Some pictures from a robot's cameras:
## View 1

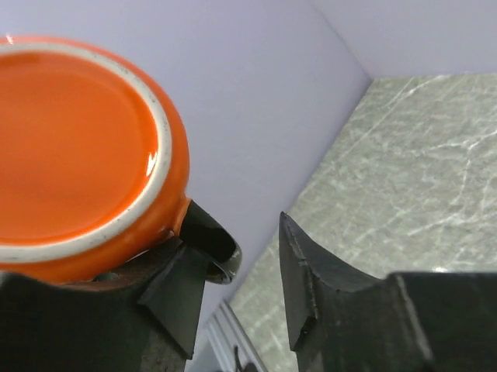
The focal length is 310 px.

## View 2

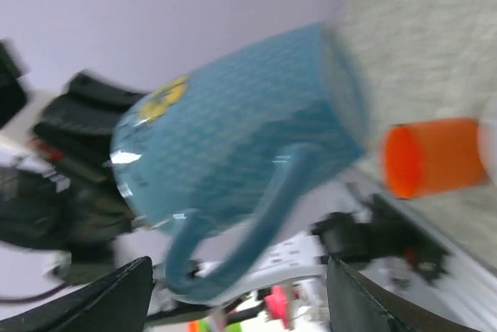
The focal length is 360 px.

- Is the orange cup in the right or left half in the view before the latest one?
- Left
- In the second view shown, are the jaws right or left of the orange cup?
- Left
